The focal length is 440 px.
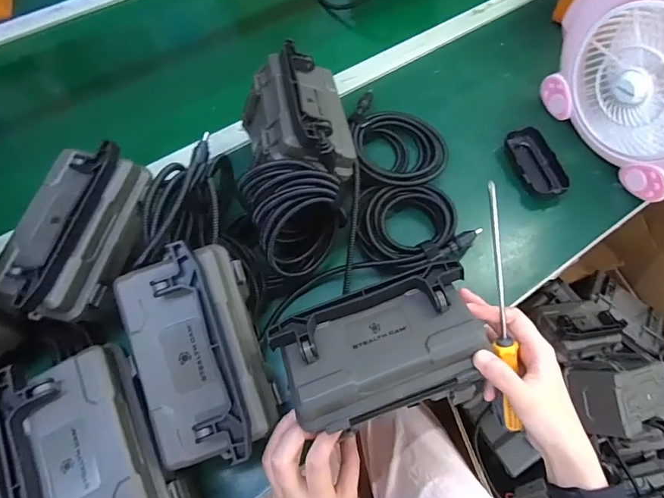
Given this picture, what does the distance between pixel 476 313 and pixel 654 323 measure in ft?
2.136

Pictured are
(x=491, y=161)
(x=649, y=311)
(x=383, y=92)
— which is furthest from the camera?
(x=649, y=311)

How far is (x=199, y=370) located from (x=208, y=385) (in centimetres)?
1.4

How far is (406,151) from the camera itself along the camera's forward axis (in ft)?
2.009

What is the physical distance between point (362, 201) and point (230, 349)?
0.896 feet

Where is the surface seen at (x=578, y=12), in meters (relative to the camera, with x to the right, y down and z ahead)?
(0.320, -0.306, 0.539)

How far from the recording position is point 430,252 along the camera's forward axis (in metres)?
0.515

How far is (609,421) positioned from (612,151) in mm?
373

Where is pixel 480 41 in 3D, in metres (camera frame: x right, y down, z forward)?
(0.255, -0.356, 0.725)

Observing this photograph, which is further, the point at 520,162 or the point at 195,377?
the point at 520,162

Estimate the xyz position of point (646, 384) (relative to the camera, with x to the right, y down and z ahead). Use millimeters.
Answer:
(455, 196, 613)

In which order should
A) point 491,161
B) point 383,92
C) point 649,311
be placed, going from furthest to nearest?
point 649,311 → point 383,92 → point 491,161

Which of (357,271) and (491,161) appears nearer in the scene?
(357,271)

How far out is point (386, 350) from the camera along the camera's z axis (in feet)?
1.188

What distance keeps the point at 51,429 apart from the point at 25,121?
687 mm

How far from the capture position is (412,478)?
2.045 ft

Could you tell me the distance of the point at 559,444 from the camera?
0.354 m

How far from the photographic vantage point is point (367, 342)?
0.372 metres

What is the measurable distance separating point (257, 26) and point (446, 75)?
38.2 cm

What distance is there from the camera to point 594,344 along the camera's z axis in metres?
0.674

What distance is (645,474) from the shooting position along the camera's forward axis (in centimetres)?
68.6

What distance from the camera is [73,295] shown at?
0.433 meters

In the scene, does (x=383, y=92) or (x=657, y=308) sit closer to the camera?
(x=383, y=92)
